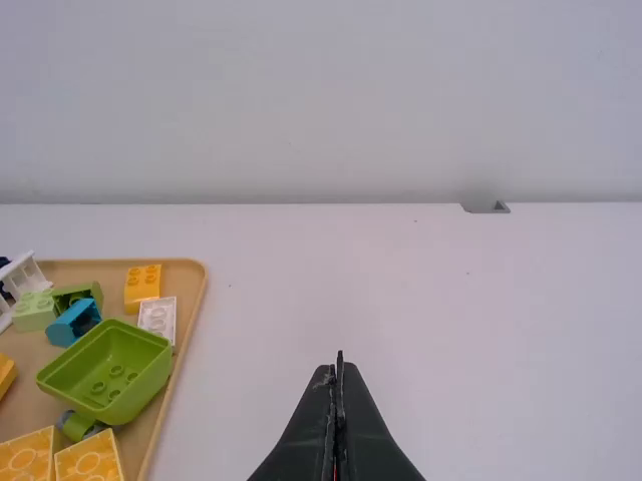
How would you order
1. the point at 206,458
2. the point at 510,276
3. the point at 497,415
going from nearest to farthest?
the point at 206,458
the point at 497,415
the point at 510,276

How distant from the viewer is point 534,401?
0.300 metres

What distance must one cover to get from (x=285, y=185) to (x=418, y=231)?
206 mm

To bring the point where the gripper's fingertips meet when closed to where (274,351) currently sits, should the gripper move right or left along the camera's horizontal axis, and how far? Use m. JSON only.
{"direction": "left", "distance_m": 0.048}

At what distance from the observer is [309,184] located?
0.579 metres

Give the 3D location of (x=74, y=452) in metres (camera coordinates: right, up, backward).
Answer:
(-0.156, -0.127, -0.237)

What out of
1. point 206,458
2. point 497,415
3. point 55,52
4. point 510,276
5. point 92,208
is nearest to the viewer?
point 206,458

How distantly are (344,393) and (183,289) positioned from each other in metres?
0.360

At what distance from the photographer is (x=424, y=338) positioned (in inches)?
13.90

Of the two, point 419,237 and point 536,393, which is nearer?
point 536,393

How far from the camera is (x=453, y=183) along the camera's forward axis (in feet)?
1.938

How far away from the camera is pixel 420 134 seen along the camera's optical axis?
0.548m

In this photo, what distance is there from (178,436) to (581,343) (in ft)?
1.132

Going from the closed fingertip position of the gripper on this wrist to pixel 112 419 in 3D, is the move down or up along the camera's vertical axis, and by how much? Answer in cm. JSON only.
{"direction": "down", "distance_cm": 7.9}

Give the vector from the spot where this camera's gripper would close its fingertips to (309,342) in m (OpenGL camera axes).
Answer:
(-0.018, -0.052, -0.253)

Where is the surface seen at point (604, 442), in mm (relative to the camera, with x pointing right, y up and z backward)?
(193, -140, -273)

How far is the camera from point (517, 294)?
0.405 m

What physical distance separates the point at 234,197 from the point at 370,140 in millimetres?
216

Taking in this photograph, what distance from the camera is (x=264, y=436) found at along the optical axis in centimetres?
27.4

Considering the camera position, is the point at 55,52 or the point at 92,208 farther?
the point at 92,208

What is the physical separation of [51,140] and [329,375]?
60.0 centimetres

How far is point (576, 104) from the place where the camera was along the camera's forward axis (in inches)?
21.17

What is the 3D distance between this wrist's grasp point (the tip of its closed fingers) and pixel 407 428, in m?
0.217

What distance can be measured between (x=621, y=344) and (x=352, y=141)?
384 millimetres

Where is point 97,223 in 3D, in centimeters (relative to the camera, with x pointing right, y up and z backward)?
(-30.4, 2.7, -50.9)

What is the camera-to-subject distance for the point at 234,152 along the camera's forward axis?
54.7cm

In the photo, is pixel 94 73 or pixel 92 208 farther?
pixel 92 208
